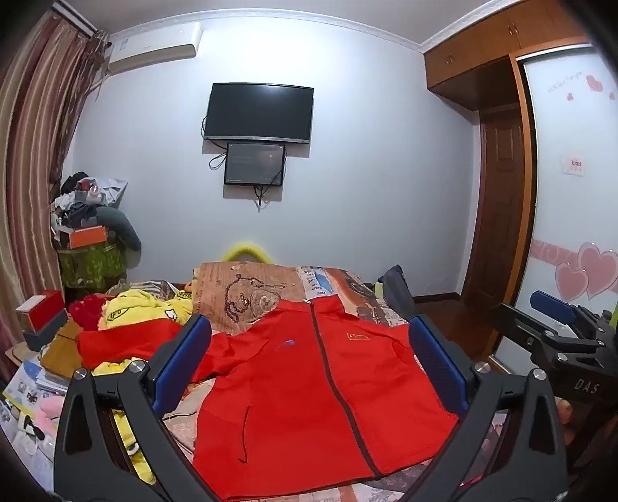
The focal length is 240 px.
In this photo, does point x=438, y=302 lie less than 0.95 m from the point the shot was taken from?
no
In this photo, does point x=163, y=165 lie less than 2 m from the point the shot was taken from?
yes
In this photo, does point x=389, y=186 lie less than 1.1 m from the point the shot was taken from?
no
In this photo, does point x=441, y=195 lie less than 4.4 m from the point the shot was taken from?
yes
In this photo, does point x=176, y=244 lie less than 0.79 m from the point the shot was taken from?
no
